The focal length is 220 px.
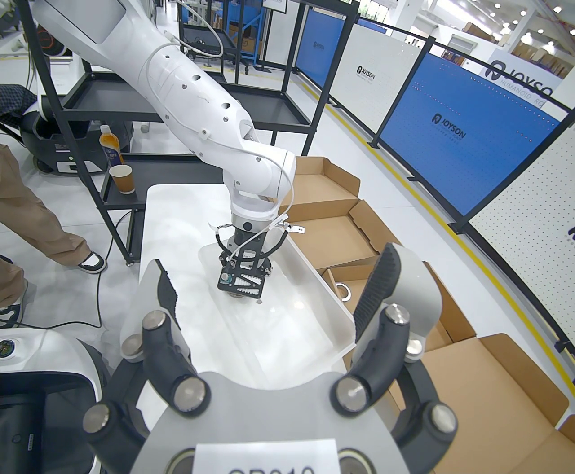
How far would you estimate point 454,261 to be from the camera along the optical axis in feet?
4.946

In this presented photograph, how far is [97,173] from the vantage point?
4.535ft

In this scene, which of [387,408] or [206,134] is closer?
[206,134]

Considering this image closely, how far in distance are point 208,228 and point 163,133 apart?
5.445 feet

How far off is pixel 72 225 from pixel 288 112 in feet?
4.194

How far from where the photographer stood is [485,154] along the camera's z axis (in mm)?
1480

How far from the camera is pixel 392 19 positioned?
253.7 cm

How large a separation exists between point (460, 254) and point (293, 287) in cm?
169.2

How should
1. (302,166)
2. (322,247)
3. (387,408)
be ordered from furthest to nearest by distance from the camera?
(302,166)
(322,247)
(387,408)

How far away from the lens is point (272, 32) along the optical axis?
2.861 metres

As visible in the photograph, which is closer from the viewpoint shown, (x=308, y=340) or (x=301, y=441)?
(x=301, y=441)

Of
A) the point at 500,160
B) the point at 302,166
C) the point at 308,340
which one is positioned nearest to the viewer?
the point at 308,340

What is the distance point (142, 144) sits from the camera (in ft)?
5.259

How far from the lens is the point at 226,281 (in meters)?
0.326

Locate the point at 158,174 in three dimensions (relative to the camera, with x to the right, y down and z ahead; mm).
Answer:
(-520, -255, 897)

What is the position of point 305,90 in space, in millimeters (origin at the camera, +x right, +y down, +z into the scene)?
(337, -2115, 3087)

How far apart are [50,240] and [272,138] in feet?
3.444

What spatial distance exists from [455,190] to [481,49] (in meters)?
1.470

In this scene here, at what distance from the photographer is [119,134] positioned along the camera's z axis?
1270 mm

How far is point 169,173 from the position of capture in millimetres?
912

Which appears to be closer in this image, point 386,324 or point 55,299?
point 386,324

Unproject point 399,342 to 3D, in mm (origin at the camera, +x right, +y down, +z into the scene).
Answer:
(38, 35, 70)

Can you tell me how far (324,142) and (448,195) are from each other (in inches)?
48.36
